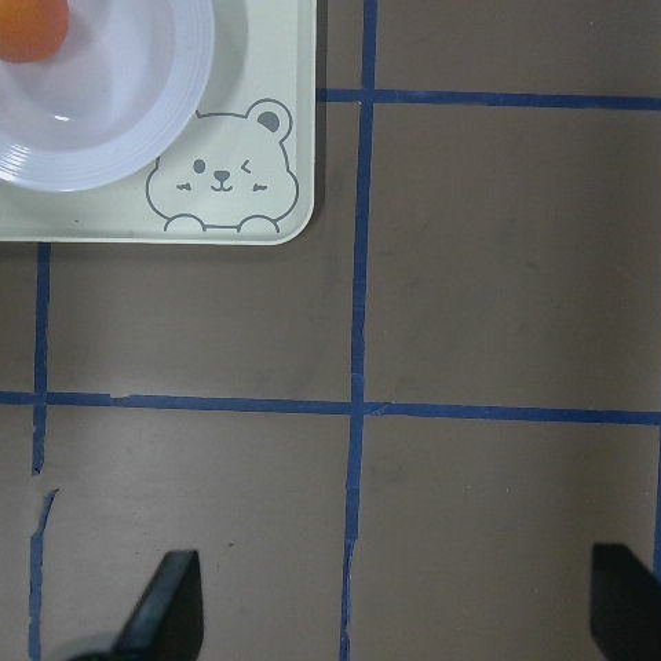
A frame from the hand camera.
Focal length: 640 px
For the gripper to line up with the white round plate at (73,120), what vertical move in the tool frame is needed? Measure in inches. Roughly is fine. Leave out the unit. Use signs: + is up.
7

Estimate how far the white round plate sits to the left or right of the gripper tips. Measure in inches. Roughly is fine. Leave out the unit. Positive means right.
-9

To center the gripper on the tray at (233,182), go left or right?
left

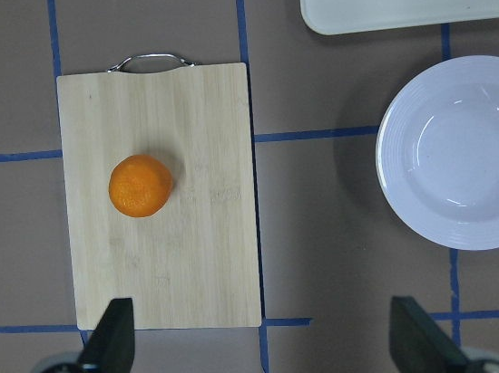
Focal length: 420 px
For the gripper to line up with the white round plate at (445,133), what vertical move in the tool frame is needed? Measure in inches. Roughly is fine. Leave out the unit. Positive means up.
2

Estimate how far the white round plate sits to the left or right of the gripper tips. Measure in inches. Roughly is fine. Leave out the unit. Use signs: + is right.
10

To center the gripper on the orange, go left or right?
left

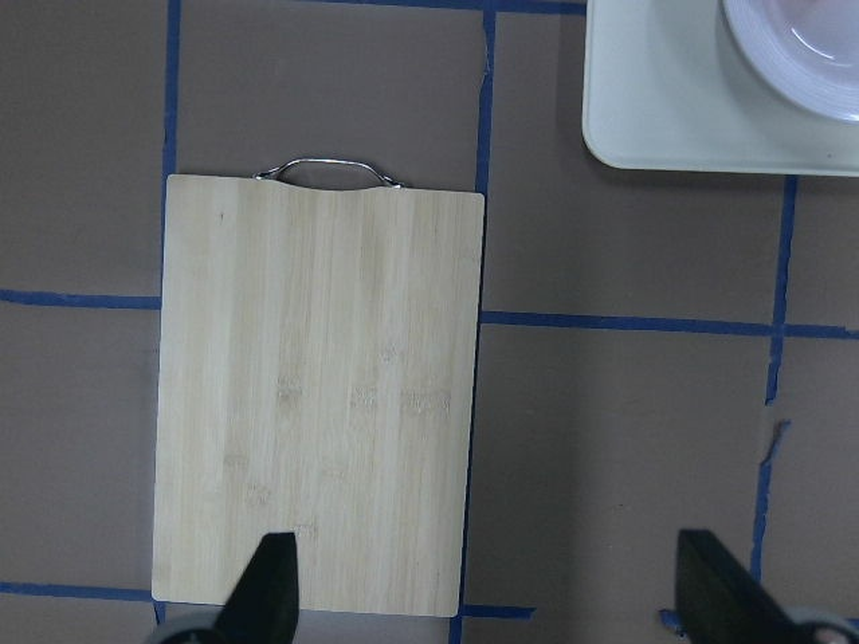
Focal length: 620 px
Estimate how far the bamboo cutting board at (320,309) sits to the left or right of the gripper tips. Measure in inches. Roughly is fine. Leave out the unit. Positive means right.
-4

